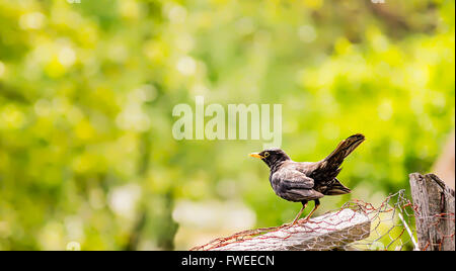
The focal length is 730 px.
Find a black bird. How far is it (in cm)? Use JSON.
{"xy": [308, 174], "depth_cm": 144.1}
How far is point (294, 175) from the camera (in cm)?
144.8
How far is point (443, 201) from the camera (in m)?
1.27
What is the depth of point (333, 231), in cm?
139.5
